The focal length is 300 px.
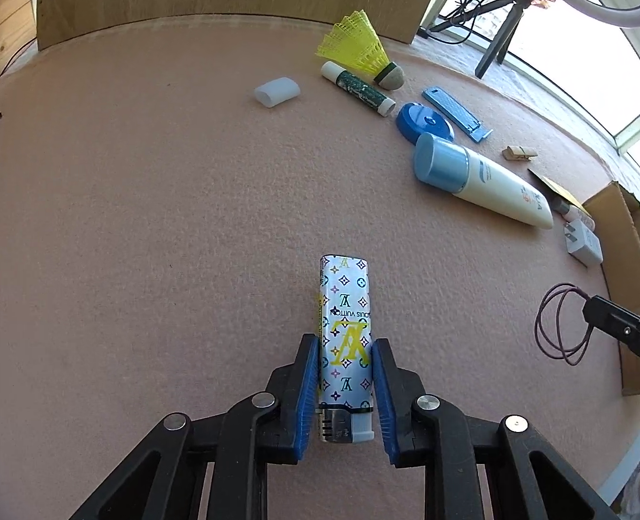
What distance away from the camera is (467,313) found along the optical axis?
16.0 cm

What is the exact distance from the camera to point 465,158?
0.173 metres

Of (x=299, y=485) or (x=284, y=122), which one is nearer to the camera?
(x=299, y=485)

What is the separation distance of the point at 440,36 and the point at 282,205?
469mm

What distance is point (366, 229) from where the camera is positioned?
16.6cm

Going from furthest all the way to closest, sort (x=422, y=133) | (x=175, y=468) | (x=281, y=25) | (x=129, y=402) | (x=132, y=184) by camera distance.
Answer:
(x=281, y=25) > (x=422, y=133) > (x=132, y=184) > (x=129, y=402) > (x=175, y=468)

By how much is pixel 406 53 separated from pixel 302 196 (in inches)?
11.13

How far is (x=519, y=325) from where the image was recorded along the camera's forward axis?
0.167 metres

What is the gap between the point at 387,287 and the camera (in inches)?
6.10

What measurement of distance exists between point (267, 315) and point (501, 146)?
11.12 inches

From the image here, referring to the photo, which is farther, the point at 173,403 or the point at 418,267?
the point at 418,267

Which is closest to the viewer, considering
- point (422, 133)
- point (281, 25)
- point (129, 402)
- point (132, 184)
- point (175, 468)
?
point (175, 468)

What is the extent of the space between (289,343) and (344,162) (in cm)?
11.7

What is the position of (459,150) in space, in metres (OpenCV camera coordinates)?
(0.094, -0.076, 0.175)

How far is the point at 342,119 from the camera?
0.659ft

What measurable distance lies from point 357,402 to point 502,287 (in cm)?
14.0

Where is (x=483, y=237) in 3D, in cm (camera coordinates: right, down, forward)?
(11.7, -1.7, 18.8)

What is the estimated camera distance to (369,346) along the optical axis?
110 millimetres

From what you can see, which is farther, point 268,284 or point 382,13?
point 382,13

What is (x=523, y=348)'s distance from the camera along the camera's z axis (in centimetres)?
16.0

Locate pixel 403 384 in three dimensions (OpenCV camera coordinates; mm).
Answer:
(25, 38, 81)

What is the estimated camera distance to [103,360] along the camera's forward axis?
10.7cm

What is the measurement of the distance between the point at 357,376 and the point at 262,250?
7.8cm
